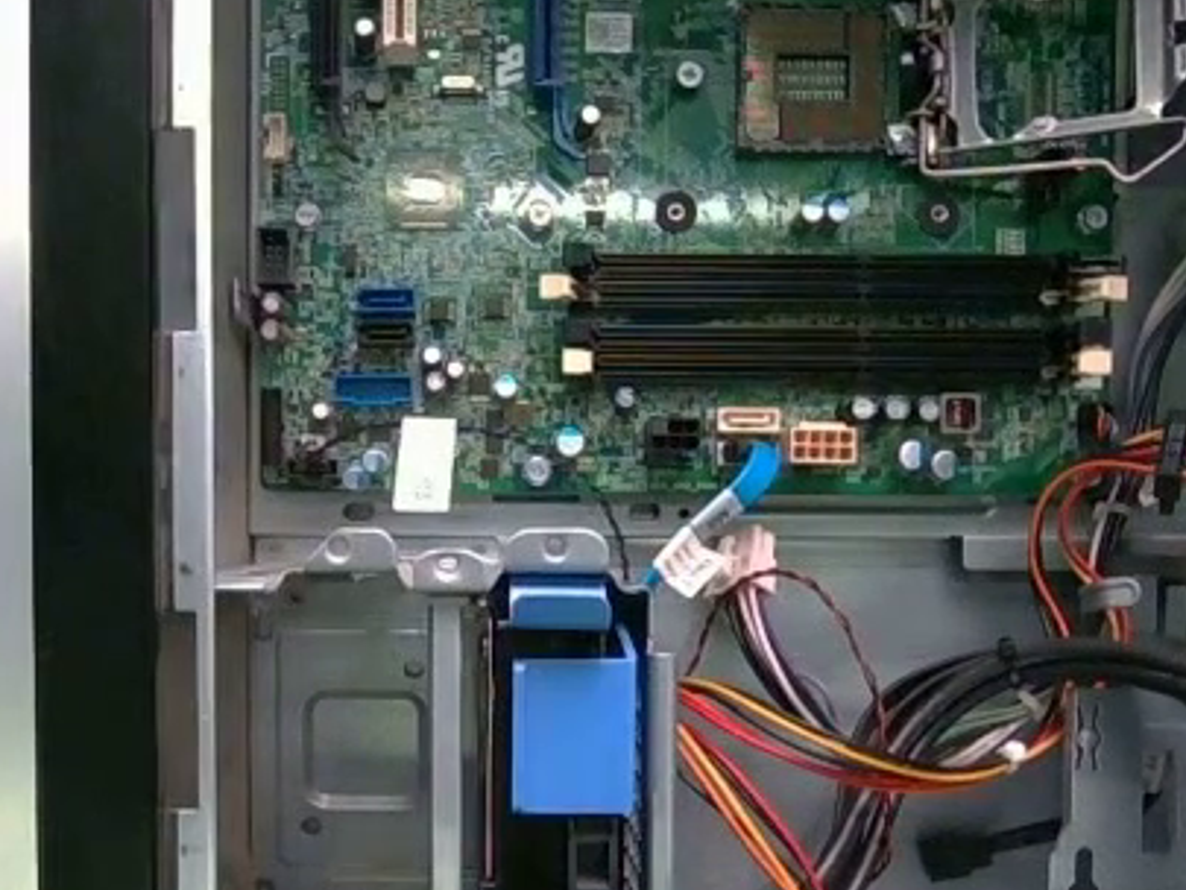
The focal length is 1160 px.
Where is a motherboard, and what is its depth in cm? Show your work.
Pixel: (607, 206)
Endpoints: (259, 182), (1111, 182)
Span in pixels = 1111 - 259 = 852 px
Actual span ~ 24.2 cm
Distance = focal length * actual span / span in pixels = 1160 * 24.2 / 852 = 32.9 cm
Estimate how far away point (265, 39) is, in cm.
32.9
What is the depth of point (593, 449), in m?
0.33
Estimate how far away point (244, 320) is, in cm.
32.4
